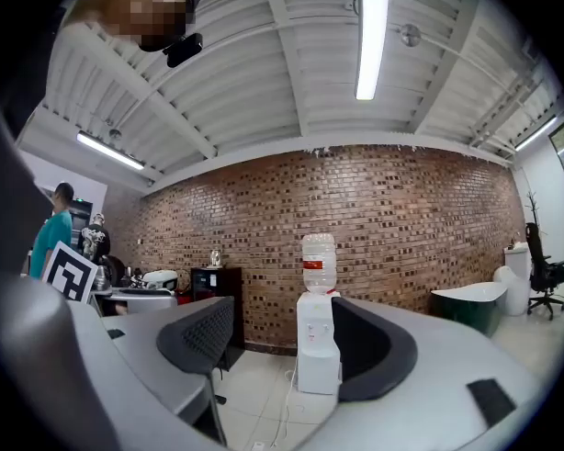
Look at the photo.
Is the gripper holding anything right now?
No, it looks empty
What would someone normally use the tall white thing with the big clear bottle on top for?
It is normally used for dispensing drinking water.
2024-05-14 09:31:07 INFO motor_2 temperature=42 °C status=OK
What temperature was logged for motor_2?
42 °C
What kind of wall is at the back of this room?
A brown brick wall
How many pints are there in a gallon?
There are 8 pints in a gallon.
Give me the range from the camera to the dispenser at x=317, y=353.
2.5 ft
